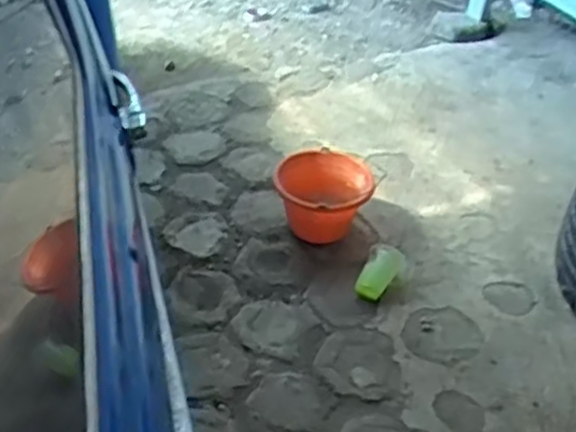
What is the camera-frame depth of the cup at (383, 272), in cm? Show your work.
Opposite edges: (393, 246), (369, 300)
Real size parallel to the image plane ≈ 14.4 cm
Size in the image = √((393 - 369)² + (300 - 246)²) = 59 px
Focal length ≈ 710 px
Depth = focal length · real size / size in the image = 710 · 14.4 / 59 = 173.3 cm
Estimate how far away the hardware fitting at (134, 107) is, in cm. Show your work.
Opposite edges: (119, 71), (134, 129)
Real size parallel to the image plane ≈ 8.1 cm
Size in the image = √((134 - 119)² + (129 - 71)²) = 60 px
Depth = focal length · real size / size in the image = 710 · 8.1 / 60 = 95.8 cm
